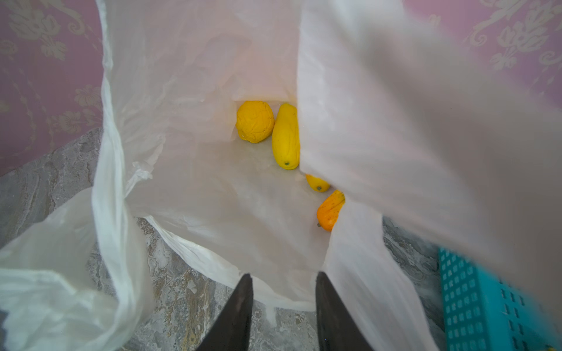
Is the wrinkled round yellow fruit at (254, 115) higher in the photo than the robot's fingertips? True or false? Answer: True
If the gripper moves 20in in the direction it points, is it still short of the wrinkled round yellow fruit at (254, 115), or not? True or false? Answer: False
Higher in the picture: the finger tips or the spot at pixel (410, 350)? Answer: The finger tips
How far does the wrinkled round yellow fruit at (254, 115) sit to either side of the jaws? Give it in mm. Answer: 47mm left
